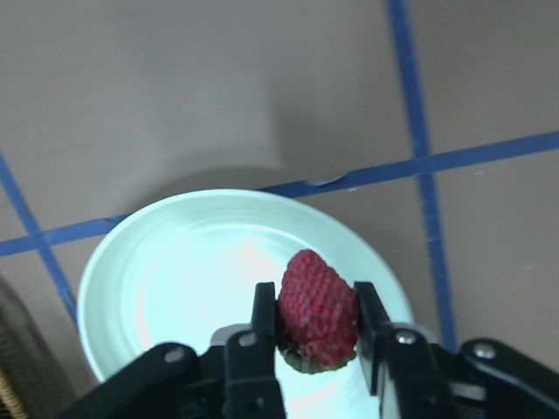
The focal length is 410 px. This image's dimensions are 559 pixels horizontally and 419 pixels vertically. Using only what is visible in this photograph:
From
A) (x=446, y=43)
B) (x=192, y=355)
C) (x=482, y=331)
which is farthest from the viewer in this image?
(x=482, y=331)

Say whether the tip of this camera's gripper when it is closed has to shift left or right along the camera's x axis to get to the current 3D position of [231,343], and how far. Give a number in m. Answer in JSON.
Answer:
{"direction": "left", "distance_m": 0.026}

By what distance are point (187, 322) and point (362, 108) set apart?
17.0 cm

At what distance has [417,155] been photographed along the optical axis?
22.5 centimetres

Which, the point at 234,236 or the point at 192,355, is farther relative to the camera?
the point at 234,236

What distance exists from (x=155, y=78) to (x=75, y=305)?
0.530 feet

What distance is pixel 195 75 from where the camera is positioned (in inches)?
8.53

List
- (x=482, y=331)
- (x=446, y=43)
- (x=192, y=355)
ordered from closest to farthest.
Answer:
(x=192, y=355), (x=446, y=43), (x=482, y=331)

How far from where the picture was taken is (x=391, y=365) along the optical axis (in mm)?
100

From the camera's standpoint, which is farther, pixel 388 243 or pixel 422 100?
pixel 388 243

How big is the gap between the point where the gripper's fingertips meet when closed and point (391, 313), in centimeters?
10.1

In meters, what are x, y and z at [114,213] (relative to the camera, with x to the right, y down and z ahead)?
(-0.104, 0.003, 0.247)

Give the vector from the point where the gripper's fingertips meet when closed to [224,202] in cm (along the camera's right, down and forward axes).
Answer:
(-4.5, -4.2, 5.9)

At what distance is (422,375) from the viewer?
0.090 metres

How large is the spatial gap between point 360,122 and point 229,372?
0.160m

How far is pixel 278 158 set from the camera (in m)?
0.229

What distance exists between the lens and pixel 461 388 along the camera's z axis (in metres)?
0.099

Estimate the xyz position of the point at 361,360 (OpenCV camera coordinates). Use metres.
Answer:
(0.026, 0.052, 0.140)

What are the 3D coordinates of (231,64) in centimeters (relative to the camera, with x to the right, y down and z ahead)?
(-2.9, -7.6, 21.4)

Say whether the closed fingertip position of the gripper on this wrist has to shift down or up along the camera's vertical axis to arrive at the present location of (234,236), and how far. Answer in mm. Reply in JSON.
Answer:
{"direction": "up", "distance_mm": 22}

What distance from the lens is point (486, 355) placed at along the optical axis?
0.334ft

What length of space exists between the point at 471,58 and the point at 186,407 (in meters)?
0.202

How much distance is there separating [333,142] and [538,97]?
0.108 meters

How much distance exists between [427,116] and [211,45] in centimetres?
11.9

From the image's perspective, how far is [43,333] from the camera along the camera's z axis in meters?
0.283

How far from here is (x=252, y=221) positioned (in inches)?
8.99

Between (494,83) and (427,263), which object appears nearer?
(494,83)
